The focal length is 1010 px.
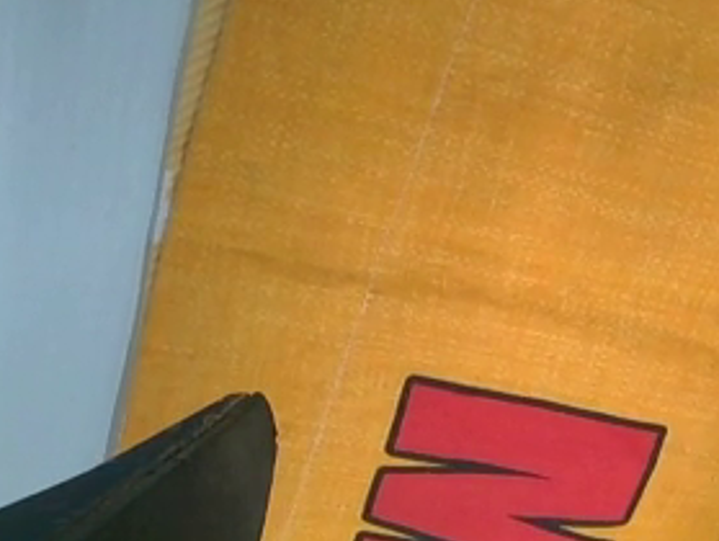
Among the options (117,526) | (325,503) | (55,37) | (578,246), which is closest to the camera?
(117,526)

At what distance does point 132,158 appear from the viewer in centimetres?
23.1

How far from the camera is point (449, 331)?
0.822ft

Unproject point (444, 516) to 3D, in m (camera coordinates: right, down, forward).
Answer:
(0.024, 0.068, 0.276)

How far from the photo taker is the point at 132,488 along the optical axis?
0.362 ft

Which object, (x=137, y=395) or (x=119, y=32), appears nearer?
(x=119, y=32)

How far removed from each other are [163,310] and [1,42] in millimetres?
66

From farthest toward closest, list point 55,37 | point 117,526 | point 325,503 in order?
point 325,503 → point 55,37 → point 117,526

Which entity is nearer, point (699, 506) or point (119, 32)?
point (119, 32)

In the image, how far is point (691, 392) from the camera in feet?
0.86

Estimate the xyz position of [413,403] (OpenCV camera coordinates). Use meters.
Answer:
(0.014, 0.034, 0.259)

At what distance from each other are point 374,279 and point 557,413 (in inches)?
2.48

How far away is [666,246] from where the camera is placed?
243 mm

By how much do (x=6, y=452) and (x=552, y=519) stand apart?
5.57 inches

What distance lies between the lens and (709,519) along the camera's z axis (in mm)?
282

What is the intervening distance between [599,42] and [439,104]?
0.126ft

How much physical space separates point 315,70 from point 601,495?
141 millimetres

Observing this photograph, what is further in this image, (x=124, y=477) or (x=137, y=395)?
(x=137, y=395)

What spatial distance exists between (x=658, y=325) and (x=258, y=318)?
10.1 cm

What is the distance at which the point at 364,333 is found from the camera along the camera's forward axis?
0.25m

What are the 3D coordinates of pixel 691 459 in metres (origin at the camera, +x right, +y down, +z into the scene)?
(0.093, 0.053, 0.271)

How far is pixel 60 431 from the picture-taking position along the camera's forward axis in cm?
26.0

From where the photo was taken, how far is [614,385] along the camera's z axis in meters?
0.26
